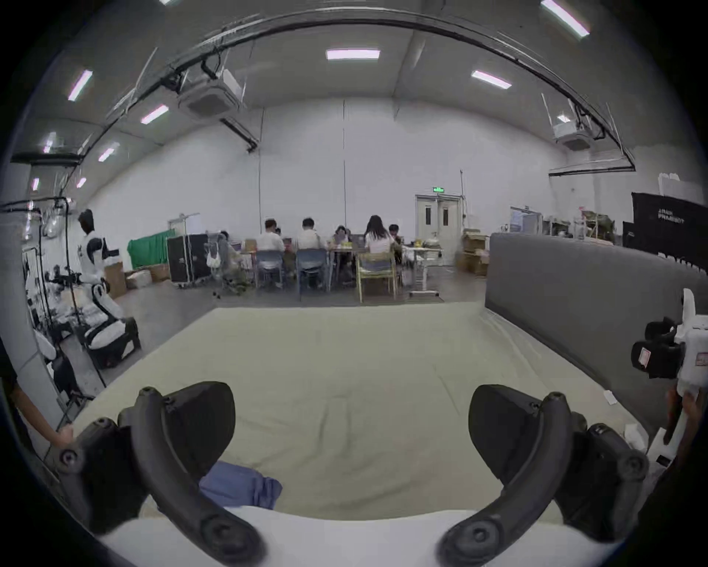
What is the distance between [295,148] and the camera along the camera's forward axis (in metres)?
5.257

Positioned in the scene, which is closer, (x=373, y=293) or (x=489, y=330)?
(x=489, y=330)

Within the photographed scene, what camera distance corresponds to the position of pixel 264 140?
5130mm

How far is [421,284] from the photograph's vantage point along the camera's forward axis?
4000mm

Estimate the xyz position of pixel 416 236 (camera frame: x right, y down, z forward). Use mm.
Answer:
(1867, -1435, 6020)

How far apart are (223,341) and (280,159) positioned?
616.3 centimetres

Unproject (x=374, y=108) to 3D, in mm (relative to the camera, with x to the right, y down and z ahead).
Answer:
(625, -5459, 4986)

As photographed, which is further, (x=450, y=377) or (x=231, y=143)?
(x=231, y=143)

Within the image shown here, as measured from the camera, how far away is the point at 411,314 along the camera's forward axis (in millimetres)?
1250

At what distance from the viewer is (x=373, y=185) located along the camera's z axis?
5.620 meters

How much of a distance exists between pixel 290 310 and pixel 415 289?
9.224ft

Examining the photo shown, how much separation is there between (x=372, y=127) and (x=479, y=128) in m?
3.853

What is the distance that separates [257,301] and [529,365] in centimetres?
345.7

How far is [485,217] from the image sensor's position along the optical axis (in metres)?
5.898

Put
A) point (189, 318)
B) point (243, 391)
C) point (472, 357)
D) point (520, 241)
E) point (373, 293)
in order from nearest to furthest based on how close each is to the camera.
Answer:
point (243, 391)
point (472, 357)
point (520, 241)
point (189, 318)
point (373, 293)

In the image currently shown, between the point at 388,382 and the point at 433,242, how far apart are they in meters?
2.970

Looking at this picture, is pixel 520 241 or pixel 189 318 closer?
pixel 520 241

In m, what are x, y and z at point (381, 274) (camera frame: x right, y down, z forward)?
(0.398, -0.145, 3.094)

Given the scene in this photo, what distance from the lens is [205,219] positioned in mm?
5643

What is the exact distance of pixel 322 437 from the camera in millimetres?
443

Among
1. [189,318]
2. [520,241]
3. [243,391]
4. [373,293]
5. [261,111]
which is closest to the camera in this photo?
[243,391]

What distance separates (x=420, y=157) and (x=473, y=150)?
2.074 meters

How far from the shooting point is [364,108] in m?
4.987
